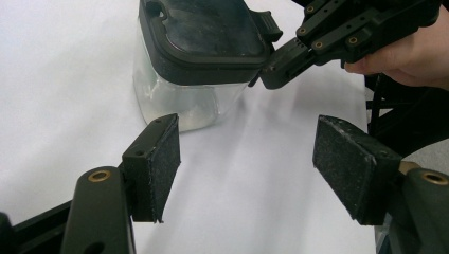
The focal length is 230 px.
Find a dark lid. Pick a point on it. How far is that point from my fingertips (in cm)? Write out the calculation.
Where the fingertips would meet: at (245, 131), depth ≈ 11.2 cm
Dark lid: at (208, 49), depth ≈ 13.1 cm
Forward = object depth − fingertip depth = 13.1 − 11.2 = 1.9 cm
Right of the fingertips ≈ -1.9 cm
Down from the fingertips ≈ -4.6 cm
Distance = √(forward² + right² + down²) = √(1.9² + (-1.9)² + (-4.6)²) = 5.3 cm
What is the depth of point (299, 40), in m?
0.17
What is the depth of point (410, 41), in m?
0.18
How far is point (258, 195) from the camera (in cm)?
19.4
